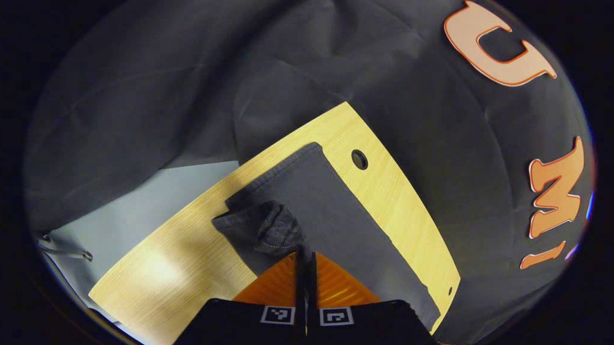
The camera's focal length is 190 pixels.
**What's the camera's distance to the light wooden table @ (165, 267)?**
15.2 cm, roughly.

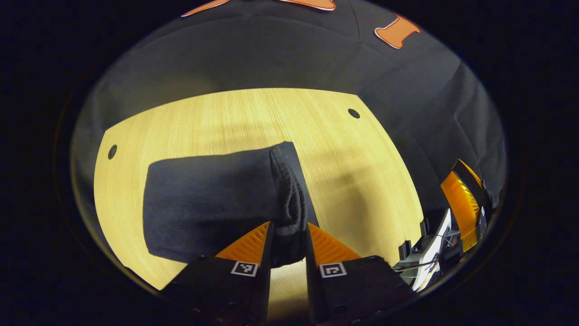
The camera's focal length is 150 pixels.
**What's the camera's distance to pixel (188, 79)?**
20.0 cm, roughly.

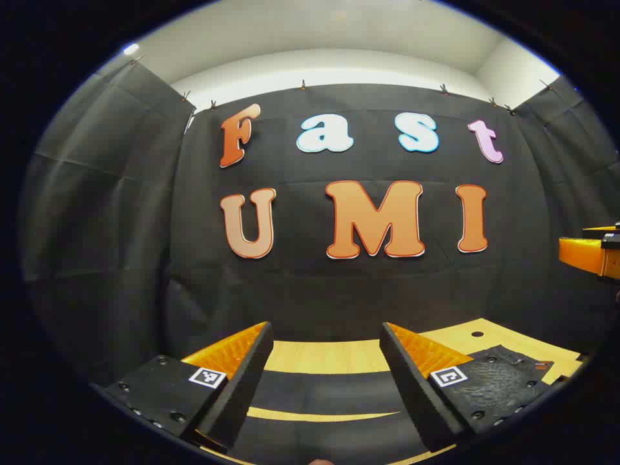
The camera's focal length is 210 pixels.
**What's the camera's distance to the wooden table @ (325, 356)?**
54.9 cm, roughly.

